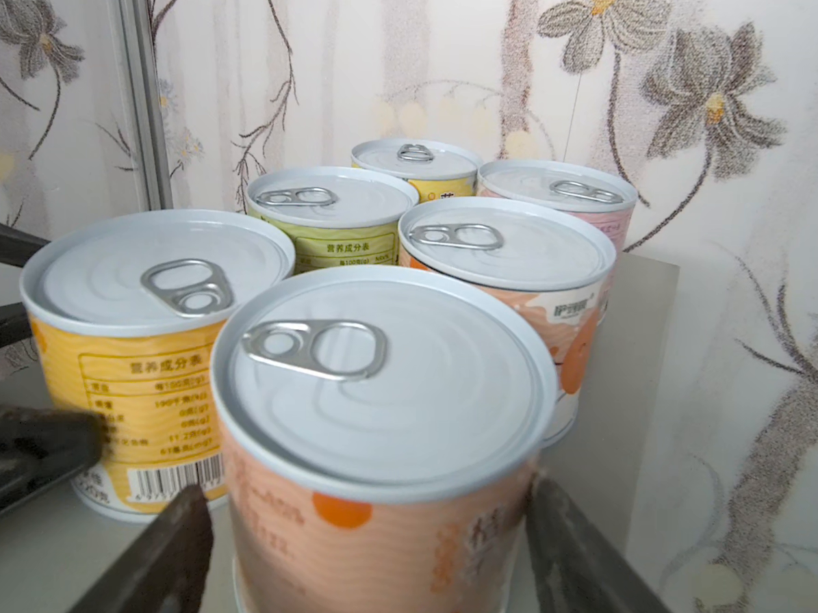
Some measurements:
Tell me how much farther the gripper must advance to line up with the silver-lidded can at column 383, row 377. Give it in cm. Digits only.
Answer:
1.3
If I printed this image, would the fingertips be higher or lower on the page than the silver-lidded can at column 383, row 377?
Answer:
Lower.
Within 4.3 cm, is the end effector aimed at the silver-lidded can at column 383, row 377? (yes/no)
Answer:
Yes.
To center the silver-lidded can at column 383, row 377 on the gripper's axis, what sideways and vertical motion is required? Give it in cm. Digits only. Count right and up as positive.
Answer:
[0.5, 2.2]
